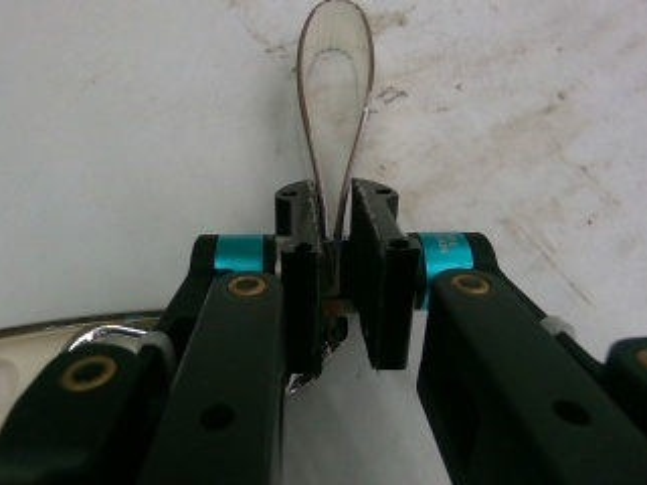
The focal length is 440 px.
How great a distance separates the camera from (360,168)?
4.59 inches

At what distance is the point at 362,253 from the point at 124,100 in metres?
0.09

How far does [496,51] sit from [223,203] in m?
0.10

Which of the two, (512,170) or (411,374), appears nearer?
(411,374)

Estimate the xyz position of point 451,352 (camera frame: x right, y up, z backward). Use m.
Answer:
(0.019, -0.017, -0.068)

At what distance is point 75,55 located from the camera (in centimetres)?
13.2

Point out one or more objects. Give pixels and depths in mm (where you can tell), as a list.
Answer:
- white mat (29, 130): 121 mm
- metal clasp (108, 334)

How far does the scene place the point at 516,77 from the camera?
136 millimetres

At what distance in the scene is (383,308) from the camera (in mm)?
82

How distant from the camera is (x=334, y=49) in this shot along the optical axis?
0.451 feet

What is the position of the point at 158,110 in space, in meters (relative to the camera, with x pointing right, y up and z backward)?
(-0.048, 0.039, -0.126)

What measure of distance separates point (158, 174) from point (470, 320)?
0.292 ft

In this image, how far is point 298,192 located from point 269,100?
43mm

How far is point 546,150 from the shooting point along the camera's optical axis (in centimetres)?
12.6

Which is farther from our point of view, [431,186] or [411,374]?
[431,186]

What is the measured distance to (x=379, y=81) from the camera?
0.13m

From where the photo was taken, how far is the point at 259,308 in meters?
0.07
